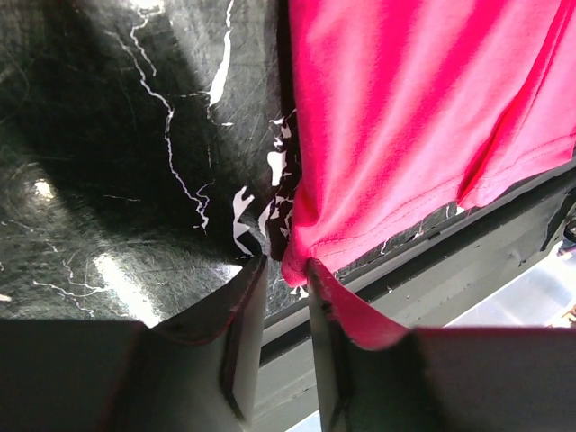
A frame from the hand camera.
the cloth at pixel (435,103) side relative to gripper (left/right): right
distance camera to the cloth: 134mm
